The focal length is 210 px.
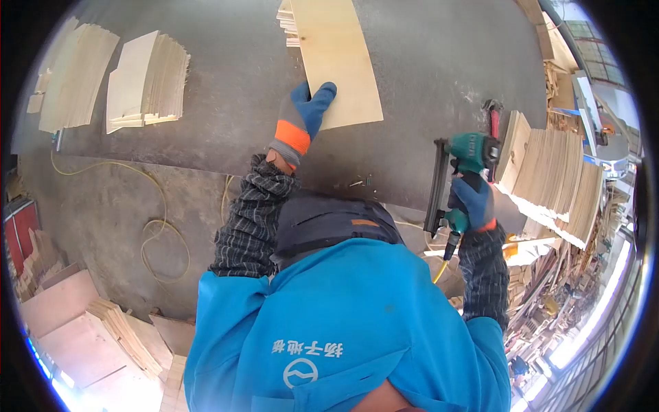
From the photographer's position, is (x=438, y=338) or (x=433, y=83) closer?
(x=438, y=338)

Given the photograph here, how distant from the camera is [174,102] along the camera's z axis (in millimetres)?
364

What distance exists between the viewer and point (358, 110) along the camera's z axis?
0.331m

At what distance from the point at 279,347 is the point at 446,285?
221.5cm

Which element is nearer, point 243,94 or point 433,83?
point 243,94

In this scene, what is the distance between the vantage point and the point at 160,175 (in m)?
1.154

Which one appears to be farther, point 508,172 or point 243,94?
point 508,172

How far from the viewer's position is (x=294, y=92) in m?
0.299

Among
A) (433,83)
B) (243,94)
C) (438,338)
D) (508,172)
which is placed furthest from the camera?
(508,172)

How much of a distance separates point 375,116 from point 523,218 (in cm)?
106.2

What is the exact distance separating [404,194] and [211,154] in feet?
1.874

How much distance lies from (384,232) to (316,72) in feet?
1.090

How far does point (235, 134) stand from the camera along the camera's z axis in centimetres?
48.3

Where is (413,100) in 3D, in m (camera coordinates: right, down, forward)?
(0.240, -0.321, 0.522)

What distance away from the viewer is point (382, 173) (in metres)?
0.580

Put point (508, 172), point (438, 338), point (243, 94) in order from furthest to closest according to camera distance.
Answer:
point (508, 172), point (243, 94), point (438, 338)

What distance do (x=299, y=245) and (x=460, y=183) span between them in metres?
0.337

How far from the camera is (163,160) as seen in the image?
475 mm

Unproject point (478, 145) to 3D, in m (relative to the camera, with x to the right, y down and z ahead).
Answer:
(0.255, -0.113, 0.289)

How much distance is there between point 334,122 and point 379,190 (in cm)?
30.9

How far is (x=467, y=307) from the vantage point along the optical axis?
35.8cm

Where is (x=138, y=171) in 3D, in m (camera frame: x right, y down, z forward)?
(-1.522, -0.312, 1.126)

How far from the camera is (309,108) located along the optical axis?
292mm
